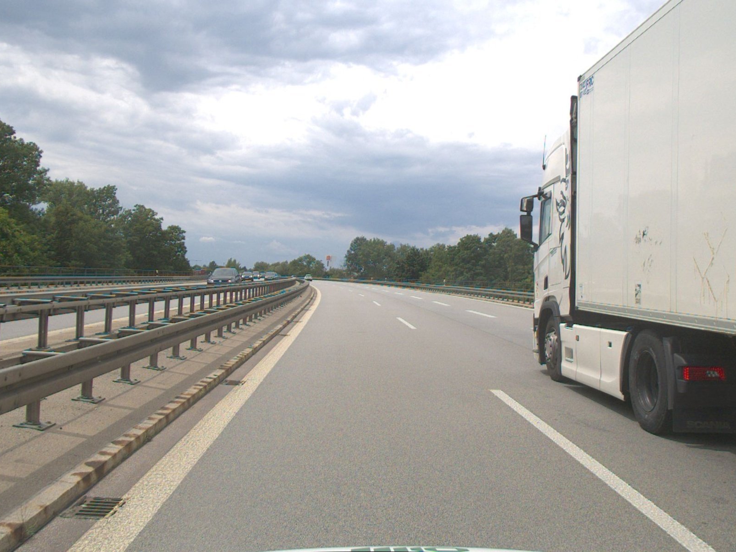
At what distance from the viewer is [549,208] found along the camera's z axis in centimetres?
1094

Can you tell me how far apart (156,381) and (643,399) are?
5.79 meters

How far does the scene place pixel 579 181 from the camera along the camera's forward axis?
1025 centimetres

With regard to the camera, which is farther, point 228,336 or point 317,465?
point 228,336

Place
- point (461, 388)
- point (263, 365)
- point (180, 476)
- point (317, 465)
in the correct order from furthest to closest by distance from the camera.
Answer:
point (263, 365)
point (461, 388)
point (317, 465)
point (180, 476)

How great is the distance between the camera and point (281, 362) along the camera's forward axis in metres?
13.2

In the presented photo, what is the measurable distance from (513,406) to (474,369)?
3490 millimetres

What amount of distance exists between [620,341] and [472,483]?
3.60m

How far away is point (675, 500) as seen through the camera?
203 inches

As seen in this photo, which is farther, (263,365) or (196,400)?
(263,365)

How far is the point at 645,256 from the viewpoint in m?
7.60

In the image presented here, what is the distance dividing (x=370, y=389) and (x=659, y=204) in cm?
448

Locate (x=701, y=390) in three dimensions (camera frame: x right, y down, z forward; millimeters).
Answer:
(2994, 980, 6672)

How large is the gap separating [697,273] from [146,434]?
5075 mm

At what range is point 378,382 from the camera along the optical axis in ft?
35.0

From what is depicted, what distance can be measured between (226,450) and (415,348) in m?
9.40

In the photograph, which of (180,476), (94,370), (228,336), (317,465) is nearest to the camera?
(180,476)

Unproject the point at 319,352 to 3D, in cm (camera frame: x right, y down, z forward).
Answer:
(-97, 145, 1479)

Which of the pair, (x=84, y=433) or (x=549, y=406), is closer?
(x=84, y=433)

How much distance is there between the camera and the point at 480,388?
402 inches

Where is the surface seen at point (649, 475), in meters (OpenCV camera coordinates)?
(2.22, 1.50, 5.84)

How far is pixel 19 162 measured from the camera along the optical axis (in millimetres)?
78649

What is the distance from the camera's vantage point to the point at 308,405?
8.71 metres
